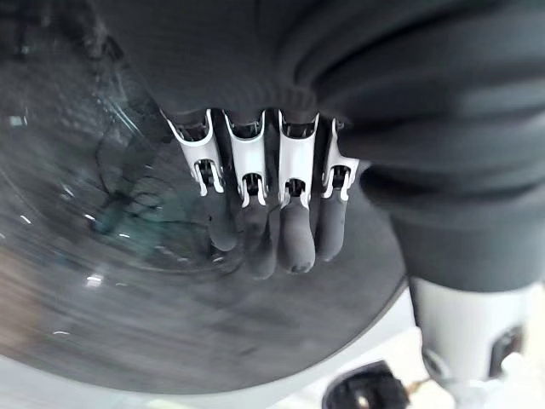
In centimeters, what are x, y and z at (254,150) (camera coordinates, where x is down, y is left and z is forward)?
(-3.0, 1.1, 11.7)

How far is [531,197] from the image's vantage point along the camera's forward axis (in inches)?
2.06

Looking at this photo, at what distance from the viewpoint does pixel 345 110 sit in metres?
0.07

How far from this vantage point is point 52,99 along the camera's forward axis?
6.19 inches

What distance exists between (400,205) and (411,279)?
0.03 metres

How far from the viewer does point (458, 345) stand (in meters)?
0.07

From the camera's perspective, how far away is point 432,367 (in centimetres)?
8.1

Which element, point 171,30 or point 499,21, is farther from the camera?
point 171,30

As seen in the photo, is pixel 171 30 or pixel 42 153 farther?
pixel 42 153

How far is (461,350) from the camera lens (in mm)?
73

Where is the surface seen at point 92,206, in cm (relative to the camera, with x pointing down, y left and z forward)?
(-0.8, 12.8, 18.4)

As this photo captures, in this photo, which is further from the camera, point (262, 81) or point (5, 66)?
point (5, 66)

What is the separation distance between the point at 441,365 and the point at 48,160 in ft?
0.74

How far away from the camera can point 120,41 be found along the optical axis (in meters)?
0.07

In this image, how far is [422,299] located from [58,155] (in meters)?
0.21

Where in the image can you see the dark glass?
(102, 196)

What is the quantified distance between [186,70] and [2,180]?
17.9 cm

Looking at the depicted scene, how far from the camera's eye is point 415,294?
78 mm
